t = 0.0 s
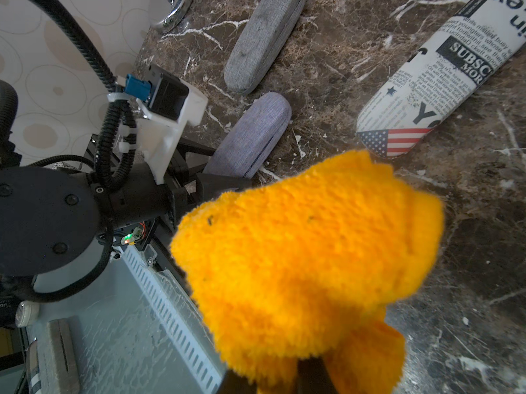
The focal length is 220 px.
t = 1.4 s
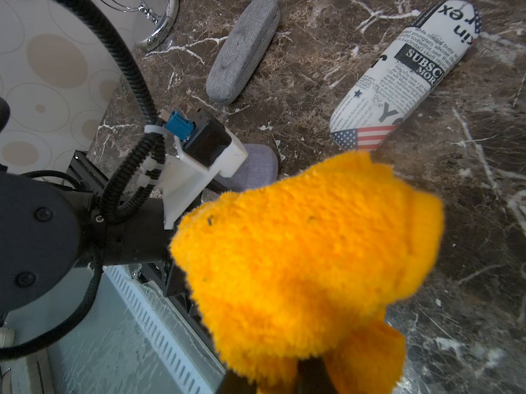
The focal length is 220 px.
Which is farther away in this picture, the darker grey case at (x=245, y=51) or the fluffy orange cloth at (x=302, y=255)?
the darker grey case

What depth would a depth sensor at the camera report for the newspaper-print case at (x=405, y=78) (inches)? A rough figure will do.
8 in

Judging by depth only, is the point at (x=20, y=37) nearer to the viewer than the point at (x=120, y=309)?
no

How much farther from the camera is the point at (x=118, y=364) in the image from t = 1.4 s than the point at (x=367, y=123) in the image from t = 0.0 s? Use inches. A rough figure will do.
7 in

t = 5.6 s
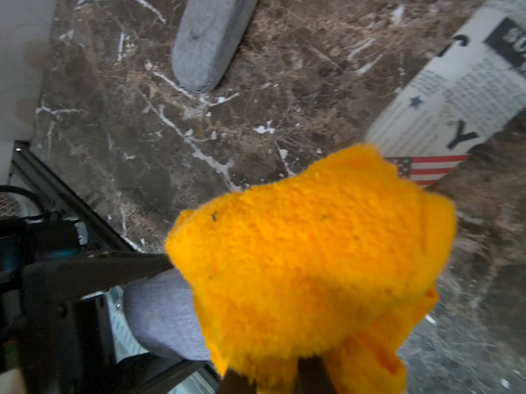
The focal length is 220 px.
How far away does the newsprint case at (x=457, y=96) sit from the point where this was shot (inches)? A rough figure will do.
5 in

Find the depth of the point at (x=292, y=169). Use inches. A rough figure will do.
9 in

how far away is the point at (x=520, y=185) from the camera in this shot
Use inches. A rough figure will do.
6 in

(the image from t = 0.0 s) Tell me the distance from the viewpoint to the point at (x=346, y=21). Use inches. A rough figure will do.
11 in

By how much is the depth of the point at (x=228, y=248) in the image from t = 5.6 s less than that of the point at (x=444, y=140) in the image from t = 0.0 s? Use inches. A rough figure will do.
5 in

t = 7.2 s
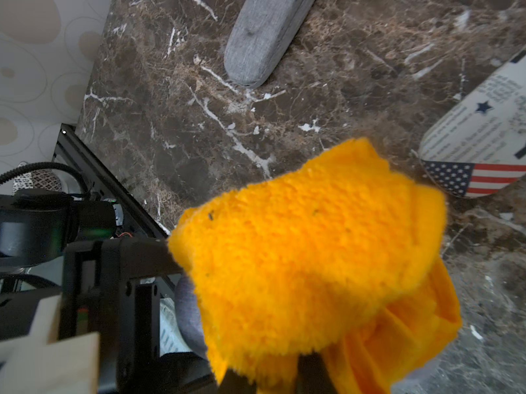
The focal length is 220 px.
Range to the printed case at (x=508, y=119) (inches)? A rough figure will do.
5 in

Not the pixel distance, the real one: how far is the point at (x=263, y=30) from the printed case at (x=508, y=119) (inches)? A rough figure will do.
8 in

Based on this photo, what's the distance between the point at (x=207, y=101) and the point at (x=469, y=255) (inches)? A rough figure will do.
13 in

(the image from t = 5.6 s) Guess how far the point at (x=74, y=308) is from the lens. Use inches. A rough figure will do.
6 in

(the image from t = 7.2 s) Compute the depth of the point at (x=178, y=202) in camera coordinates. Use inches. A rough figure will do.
13 in

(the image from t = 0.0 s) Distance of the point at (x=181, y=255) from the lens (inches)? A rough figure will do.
3 in

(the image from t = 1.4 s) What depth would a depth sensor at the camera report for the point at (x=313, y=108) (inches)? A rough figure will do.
11 in

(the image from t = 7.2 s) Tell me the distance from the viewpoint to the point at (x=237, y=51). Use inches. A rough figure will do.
10 in

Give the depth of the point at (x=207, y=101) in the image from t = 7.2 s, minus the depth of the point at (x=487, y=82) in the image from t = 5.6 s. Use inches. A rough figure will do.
7 in

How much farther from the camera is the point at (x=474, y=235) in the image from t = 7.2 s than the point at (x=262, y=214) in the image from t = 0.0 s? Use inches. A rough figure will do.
4 in

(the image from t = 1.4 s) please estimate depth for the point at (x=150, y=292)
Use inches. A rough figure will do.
15 in

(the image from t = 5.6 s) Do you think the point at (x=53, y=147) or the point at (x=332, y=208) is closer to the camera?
the point at (x=332, y=208)

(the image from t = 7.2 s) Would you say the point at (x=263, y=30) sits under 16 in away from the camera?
yes

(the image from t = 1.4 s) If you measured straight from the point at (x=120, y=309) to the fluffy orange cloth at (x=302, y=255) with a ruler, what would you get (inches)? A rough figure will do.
18 in

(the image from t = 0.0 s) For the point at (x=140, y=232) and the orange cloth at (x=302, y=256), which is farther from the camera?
the point at (x=140, y=232)

